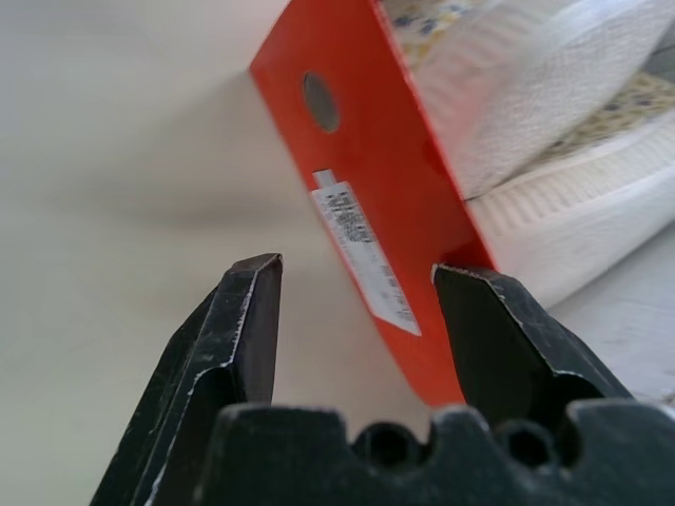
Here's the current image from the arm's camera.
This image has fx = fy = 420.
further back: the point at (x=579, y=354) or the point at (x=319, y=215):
the point at (x=319, y=215)
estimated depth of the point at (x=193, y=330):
69 mm
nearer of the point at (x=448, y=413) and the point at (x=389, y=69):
the point at (x=448, y=413)
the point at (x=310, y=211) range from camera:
159 mm
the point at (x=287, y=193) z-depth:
157 mm
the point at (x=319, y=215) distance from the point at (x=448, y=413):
108 mm
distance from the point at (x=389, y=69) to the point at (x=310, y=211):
79 mm
